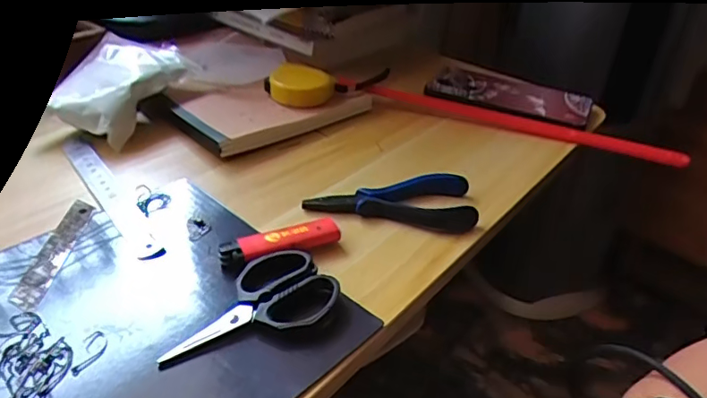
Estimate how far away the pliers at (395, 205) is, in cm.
38.2
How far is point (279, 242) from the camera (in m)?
0.325
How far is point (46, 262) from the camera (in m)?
0.322
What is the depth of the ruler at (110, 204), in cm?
37.6
